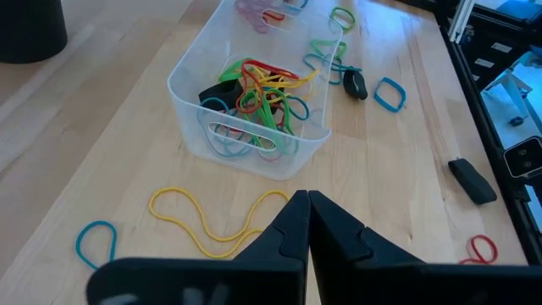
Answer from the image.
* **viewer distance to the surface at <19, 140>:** 244 mm
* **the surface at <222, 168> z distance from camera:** 275 mm
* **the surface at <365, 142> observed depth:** 339 mm
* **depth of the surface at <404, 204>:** 300 mm
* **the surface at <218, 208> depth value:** 251 mm
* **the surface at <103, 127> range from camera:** 271 mm
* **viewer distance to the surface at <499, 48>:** 665 mm
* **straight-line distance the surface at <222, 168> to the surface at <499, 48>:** 770 mm
